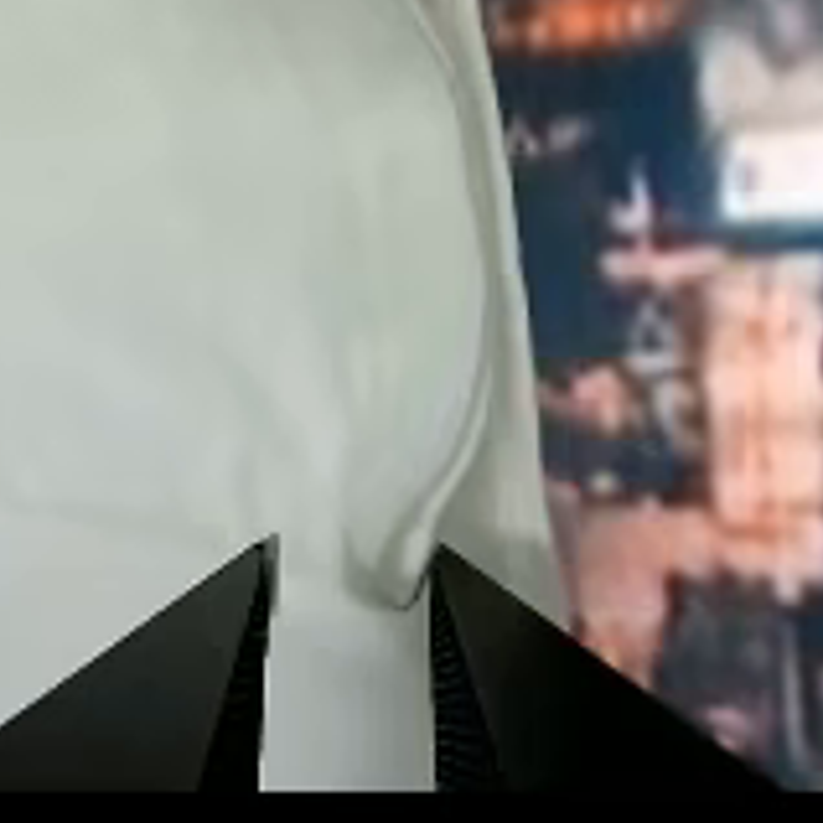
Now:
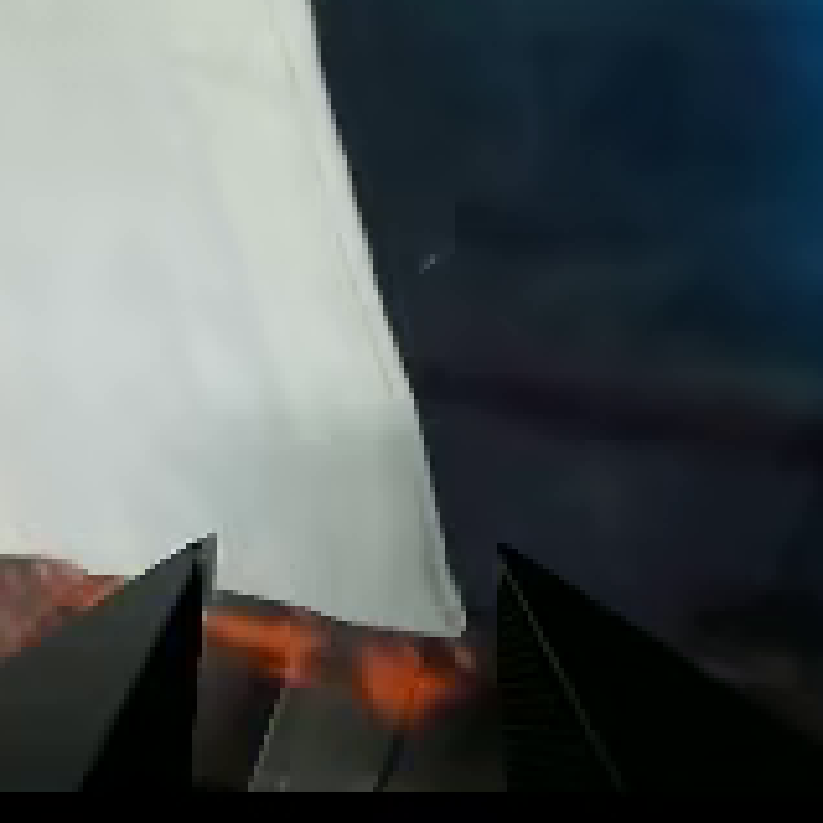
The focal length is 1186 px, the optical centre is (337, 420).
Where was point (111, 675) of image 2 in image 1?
on the gripper
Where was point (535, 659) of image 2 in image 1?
on the gripper
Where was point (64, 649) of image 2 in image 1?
on the gripper
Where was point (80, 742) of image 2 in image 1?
on the gripper
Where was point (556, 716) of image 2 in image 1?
on the gripper
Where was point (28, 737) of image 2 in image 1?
on the gripper
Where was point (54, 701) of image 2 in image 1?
on the gripper
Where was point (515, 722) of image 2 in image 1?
on the gripper
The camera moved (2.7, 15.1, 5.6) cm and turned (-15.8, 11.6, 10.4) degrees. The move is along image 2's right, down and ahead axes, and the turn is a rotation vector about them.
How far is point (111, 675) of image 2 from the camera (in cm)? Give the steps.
Same point in image 1: it moves with the camera, so can't triangulate
Depth ≈ 14.4 cm
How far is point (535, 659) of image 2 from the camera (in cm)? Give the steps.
Same point in image 1: it moves with the camera, so can't triangulate
Depth ≈ 16.5 cm
